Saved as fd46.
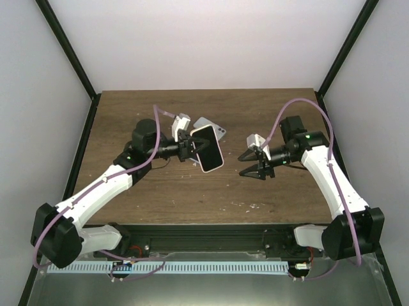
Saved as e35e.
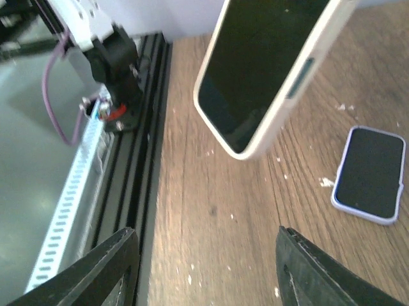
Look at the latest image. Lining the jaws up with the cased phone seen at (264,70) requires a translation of 2.8 centimeters to the right and 5.7 centimeters up.
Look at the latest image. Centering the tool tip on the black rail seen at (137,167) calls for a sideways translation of 12.1 centimeters to the left.
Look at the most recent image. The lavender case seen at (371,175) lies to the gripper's right.
